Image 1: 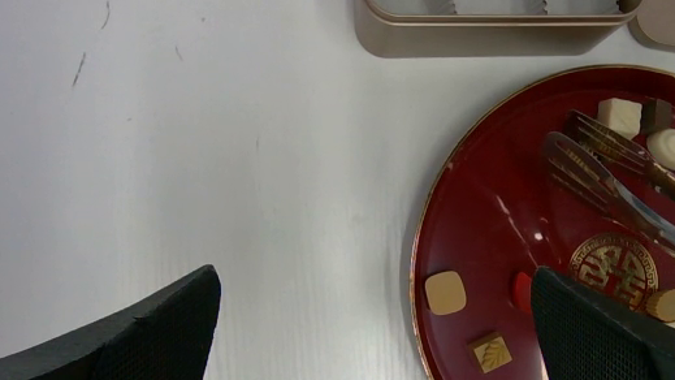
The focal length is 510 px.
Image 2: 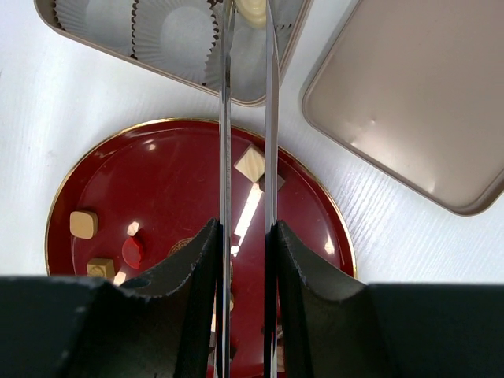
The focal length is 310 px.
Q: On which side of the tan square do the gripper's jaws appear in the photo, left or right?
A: Right.
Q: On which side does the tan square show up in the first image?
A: Right.
